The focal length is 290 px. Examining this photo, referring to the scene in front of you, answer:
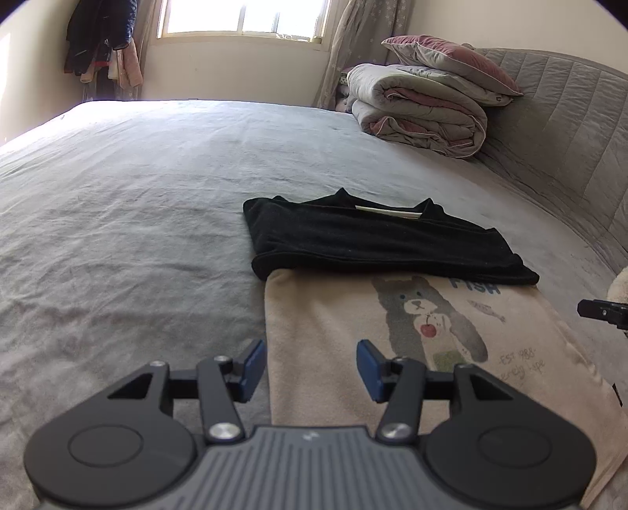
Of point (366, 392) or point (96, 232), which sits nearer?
point (366, 392)

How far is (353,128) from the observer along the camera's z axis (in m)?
1.00

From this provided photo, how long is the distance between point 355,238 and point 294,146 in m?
0.43

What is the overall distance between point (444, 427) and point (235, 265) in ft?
0.79

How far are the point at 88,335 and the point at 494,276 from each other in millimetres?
436

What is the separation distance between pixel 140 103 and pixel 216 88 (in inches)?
44.52

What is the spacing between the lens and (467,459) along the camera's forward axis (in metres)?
0.05

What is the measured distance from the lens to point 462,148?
0.94 m

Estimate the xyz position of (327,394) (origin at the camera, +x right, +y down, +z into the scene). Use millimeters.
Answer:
(11, 76, 178)

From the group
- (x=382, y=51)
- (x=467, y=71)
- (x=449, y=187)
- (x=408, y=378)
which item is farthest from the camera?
(x=382, y=51)

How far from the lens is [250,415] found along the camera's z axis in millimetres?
160

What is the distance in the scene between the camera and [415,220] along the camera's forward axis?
0.38 metres

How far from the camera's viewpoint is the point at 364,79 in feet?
3.17

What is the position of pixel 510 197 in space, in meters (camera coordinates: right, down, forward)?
(0.585, -0.229, 0.686)

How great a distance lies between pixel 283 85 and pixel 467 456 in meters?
2.55

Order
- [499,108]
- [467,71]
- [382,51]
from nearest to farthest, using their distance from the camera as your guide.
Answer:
[467,71] < [499,108] < [382,51]

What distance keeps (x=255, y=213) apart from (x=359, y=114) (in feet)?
3.19

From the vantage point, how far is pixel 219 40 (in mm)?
1694

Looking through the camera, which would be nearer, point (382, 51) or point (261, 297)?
point (261, 297)

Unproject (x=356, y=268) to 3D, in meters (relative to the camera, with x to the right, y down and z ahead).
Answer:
(0.046, -0.008, 0.287)

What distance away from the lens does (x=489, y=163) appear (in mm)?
951

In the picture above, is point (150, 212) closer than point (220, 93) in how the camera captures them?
Yes

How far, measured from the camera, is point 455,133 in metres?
0.93
